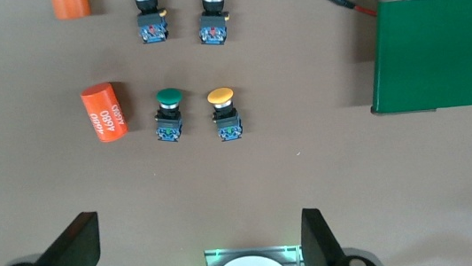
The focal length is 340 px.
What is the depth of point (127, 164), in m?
0.594
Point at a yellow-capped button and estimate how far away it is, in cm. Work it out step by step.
Position in the image: (222, 95)
Edges: (208, 96), (232, 96)
Size in the image = 232 - 208 = 24 px
True size: about 3.6 cm
Distance from the camera = focal length * true size / size in the image = 340 * 3.6 / 24 = 51.0 cm
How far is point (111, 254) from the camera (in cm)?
68.1
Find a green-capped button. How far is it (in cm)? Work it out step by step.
Position in the image: (169, 97)
Edges: (157, 97), (181, 97)
Size in the image = 181 - 157 = 24 px
True size: about 3.7 cm
Distance from the camera = focal length * true size / size in the image = 340 * 3.7 / 24 = 52.4 cm
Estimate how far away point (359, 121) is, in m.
0.545
